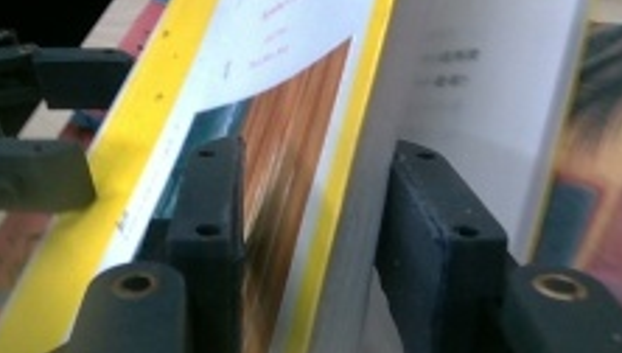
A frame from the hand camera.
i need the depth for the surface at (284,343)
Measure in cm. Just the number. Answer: 8.2
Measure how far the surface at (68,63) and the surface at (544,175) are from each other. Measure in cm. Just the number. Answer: 18.6
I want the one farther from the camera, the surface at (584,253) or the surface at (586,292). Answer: surface at (584,253)
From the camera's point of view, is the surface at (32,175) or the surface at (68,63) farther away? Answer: surface at (68,63)
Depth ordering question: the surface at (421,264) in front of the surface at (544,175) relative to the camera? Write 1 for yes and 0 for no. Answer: 1
